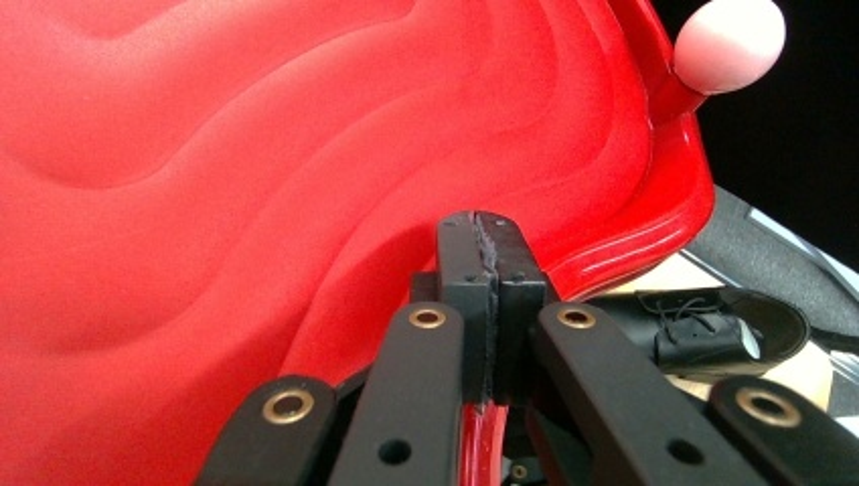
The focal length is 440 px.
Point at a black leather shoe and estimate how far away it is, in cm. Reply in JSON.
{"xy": [720, 331], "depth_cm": 39.5}
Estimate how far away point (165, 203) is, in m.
0.080
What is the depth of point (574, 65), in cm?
15.0
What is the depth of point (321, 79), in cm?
9.9
